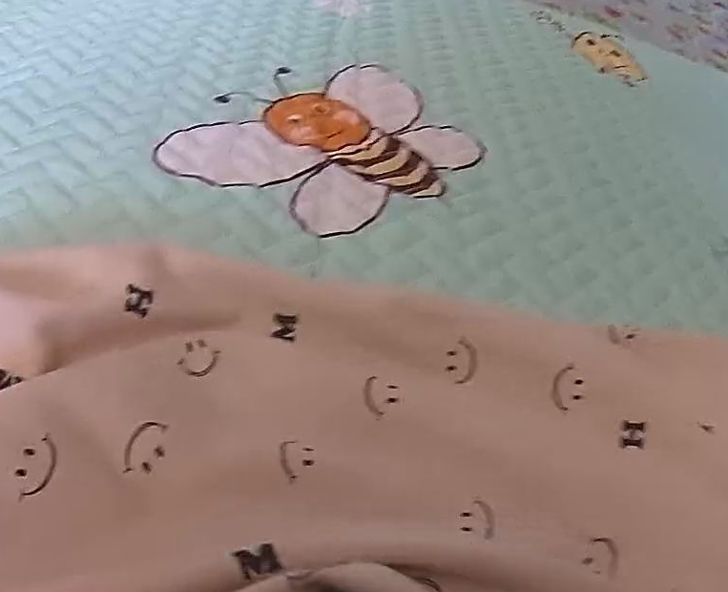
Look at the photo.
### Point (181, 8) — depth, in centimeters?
I'd say 47.3 centimeters.

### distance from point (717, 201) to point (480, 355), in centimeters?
Somewhere around 29.1 centimeters.

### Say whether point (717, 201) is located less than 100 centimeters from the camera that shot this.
Yes

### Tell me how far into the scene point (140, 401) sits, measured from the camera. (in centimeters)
The depth is 19.8 centimeters.

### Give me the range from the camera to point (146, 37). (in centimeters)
Close to 42.5 centimeters.

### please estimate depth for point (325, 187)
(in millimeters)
It's about 332 millimeters away.

